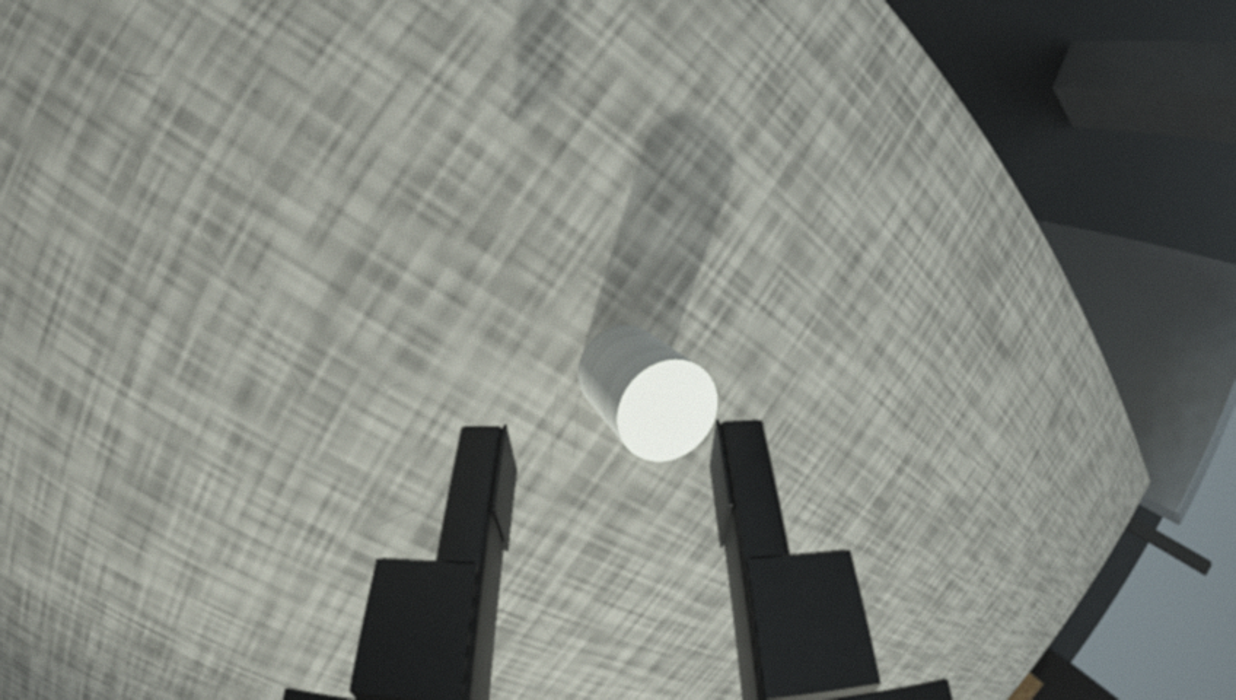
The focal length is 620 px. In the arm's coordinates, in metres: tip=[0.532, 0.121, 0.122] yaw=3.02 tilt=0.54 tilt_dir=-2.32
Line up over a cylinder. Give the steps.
Cylinder: pixel (647, 393)
Going straight down, the gripper lands at: (549, 365)
Gap right in the picture ≈ 0.018 m
Gap up in the picture ≈ 0.002 m
Picture right, in the arm's axes = (cos(yaw), sin(yaw)) = (cos(3.02), sin(3.02)) = (-0.993, 0.121)
Picture up, in the arm's axes = (-sin(yaw), cos(yaw)) = (-0.121, -0.993)
Move = gap right × picture right + gap up × picture up = 0.018 × (-0.993, 0.121) + 0.002 × (-0.121, -0.993) = (-0.018, 0.000) m
Target = tip + move = (0.532, 0.121) + (-0.018, 0.000) = (0.514, 0.121) m
Length of the move = √((-0.018)² + 0.000²) = 0.018 m
Already lined up (within 0.02 m)? 0.018 < 0.02, so yes
